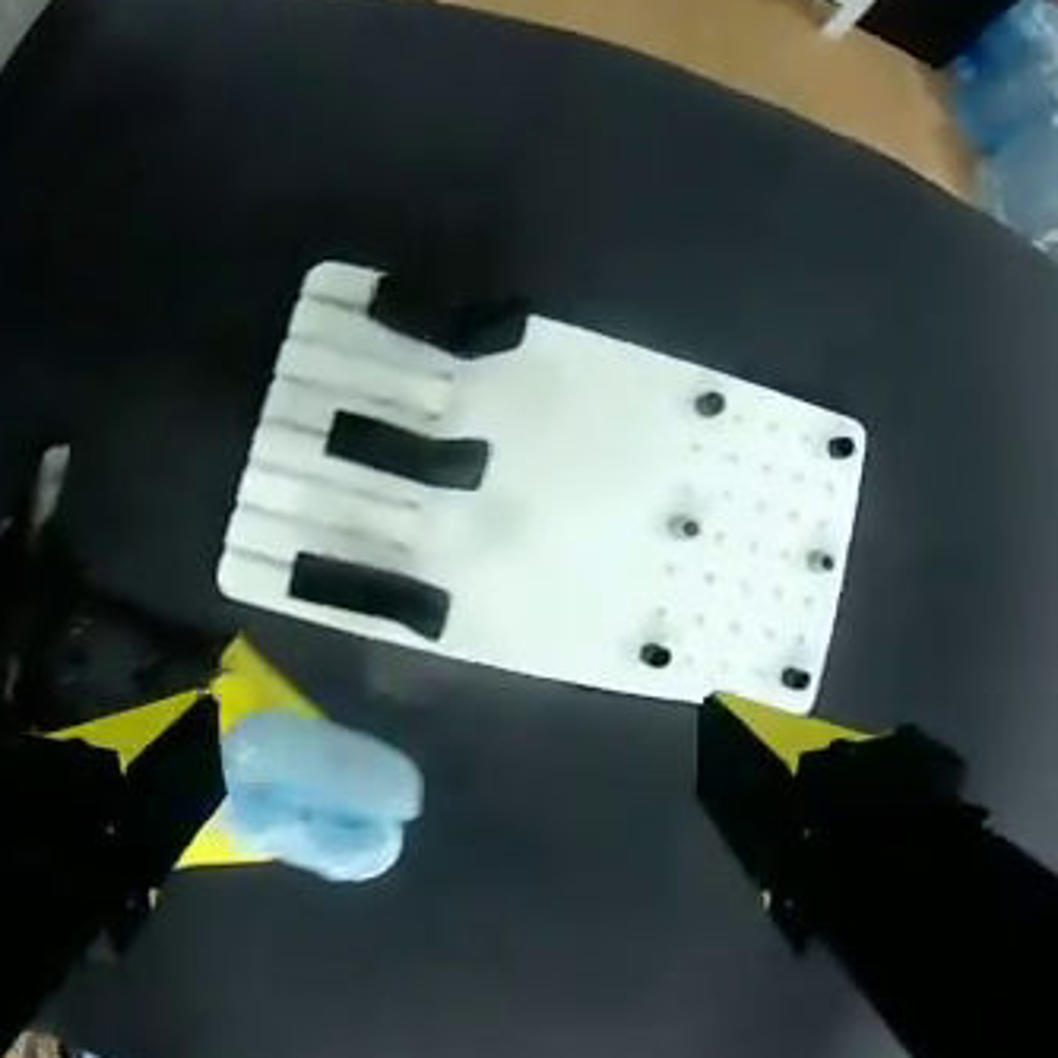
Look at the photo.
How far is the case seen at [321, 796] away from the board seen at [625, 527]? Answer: 19.7 cm.
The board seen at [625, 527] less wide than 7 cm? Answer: No.
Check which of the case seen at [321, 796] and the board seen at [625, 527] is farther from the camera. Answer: The board.
